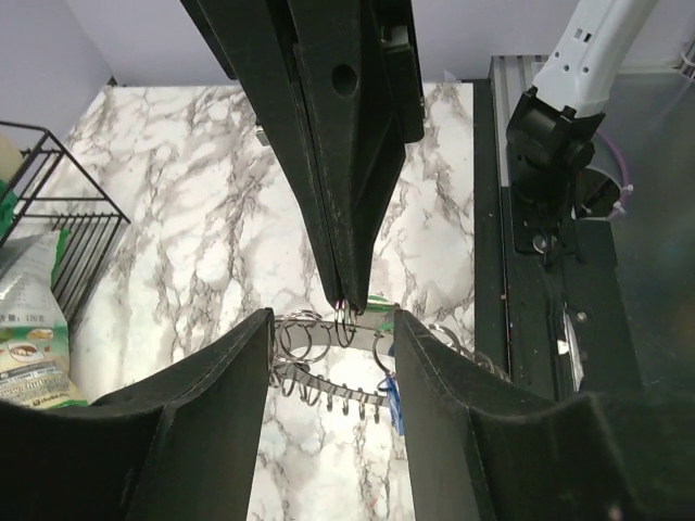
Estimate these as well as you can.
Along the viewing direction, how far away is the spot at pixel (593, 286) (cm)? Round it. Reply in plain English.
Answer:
From the look of it, the spot at pixel (593, 286) is 48 centimeters from the camera.
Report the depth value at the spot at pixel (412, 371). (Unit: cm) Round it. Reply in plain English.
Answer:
The z-distance from the camera to the spot at pixel (412, 371) is 11 centimeters.
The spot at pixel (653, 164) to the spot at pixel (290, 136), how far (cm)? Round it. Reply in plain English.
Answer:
A straight line from the spot at pixel (653, 164) to the spot at pixel (290, 136) would be 61 centimeters long.
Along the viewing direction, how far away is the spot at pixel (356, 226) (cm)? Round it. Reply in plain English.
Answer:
In this image, the depth of the spot at pixel (356, 226) is roughly 15 centimeters.
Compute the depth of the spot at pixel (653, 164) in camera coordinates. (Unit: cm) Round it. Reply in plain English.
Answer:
The depth of the spot at pixel (653, 164) is 57 centimeters.
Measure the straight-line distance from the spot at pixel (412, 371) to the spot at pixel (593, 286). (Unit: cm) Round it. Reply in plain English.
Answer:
From the spot at pixel (412, 371) to the spot at pixel (593, 286) it is 46 centimeters.
